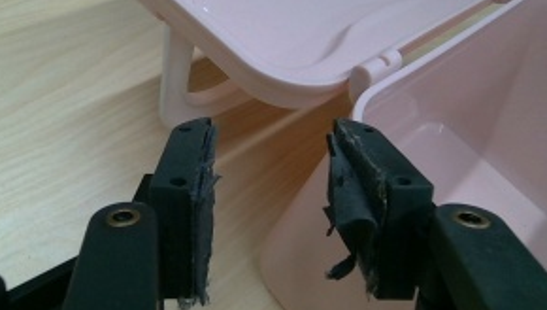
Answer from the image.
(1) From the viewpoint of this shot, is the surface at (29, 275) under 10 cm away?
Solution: No
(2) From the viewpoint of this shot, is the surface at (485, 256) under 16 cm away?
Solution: Yes
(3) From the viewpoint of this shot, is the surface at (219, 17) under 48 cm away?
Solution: Yes
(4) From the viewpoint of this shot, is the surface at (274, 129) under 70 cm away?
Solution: Yes
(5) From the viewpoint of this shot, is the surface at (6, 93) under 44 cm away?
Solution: Yes
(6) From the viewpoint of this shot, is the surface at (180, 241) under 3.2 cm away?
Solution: No
